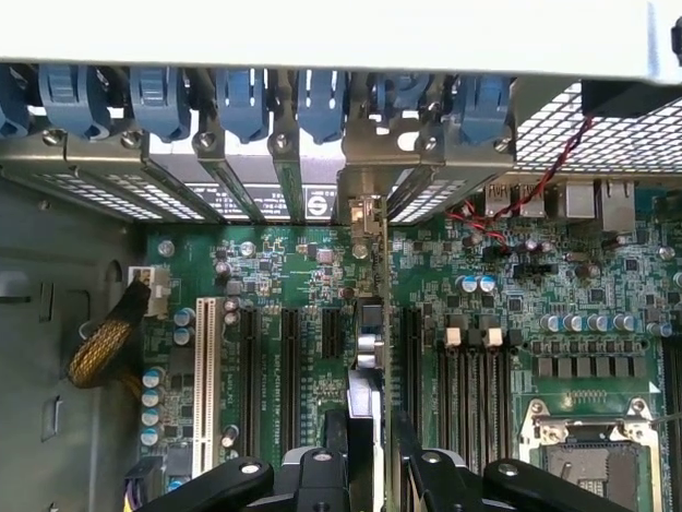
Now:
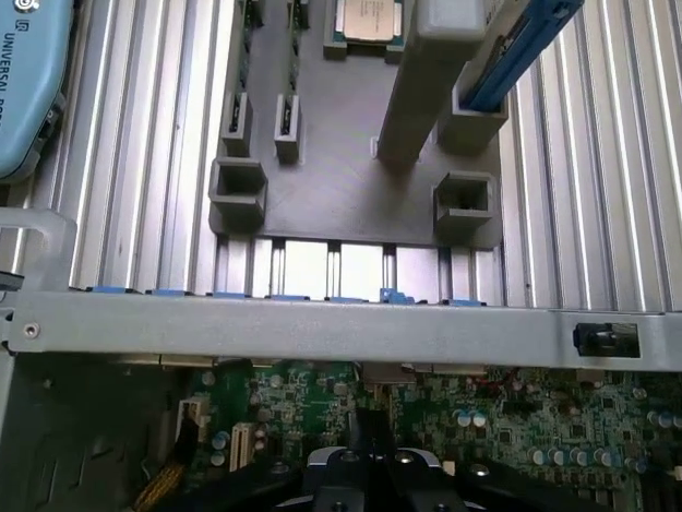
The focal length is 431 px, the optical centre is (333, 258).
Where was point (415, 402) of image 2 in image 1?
[412, 268]
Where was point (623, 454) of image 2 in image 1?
[645, 319]
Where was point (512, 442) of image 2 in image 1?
[523, 310]
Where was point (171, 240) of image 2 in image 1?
hidden
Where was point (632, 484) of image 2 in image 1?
[653, 351]
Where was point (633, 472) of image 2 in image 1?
[655, 337]
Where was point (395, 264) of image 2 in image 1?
hidden
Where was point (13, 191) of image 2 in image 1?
out of view
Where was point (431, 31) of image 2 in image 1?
out of view
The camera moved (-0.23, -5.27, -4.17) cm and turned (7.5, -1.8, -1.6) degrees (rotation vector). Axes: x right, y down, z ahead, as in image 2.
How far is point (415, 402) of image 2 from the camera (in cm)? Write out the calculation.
In image 1: (412, 268)
Lens distortion: small
Without the rotation = (412, 268) rotated by (-7.5, 1.8, 1.6) degrees = (426, 328)
Parallax in y = 328 − 402 = -74 px
Pixels from centre = 328 − 258 = 70 px
Depth = (focal length × move down − pixels from centre × move ahead) / parallax = (431 × (-5.27) − 70 × (-4.17)) / (-74) = (-2271.37 − (-291.9)) / (-74) = -1979.47 / (-74) = 26.7 cm
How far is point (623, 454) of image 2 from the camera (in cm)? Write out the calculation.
In image 1: (645, 319)
Lens distortion: small
Without the rotation = (645, 319) rotated by (-7.5, 1.8, 1.6) degrees = (673, 390)
Parallax in y = 390 − 454 = -64 px
Pixels from centre = 390 − 258 = 132 px
Depth = (focal length × move down − pixels from centre × move ahead) / parallax = (431 × (-5.27) − 132 × (-4.17)) / (-64) = (-2271.37 − (-550.44)) / (-64) = -1720.93 / (-64) = 26.9 cm
